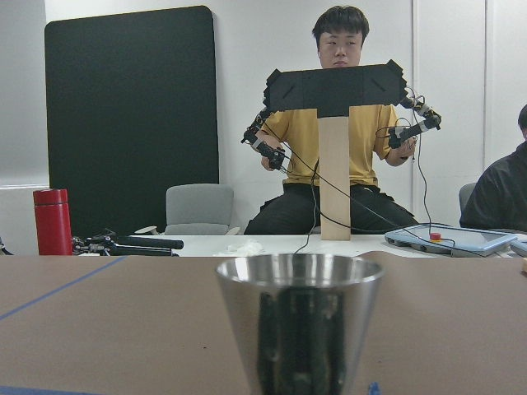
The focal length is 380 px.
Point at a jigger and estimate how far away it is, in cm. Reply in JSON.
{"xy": [286, 321], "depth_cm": 20.6}
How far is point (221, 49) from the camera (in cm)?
248.3
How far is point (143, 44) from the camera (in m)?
2.474
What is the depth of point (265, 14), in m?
2.434
